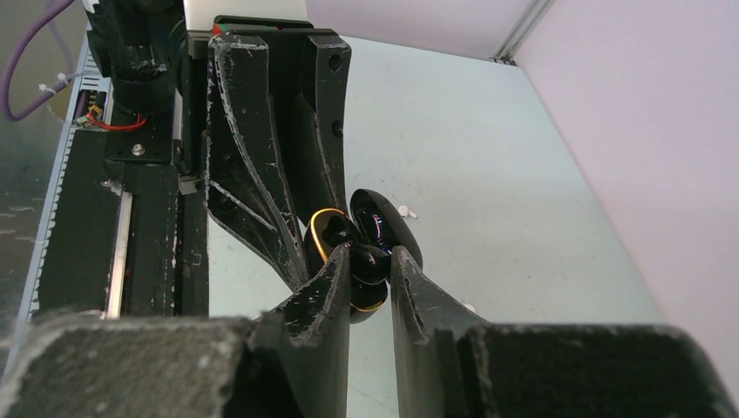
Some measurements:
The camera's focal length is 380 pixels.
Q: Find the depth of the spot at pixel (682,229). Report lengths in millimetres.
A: 605 mm
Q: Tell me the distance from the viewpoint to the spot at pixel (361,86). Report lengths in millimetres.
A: 679 mm
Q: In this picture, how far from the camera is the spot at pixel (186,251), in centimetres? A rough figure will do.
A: 43 cm
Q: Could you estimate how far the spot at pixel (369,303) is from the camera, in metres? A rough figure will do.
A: 0.16 m
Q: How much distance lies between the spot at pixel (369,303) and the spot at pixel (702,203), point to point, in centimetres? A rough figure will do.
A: 67 cm
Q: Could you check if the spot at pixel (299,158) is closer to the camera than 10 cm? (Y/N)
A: N
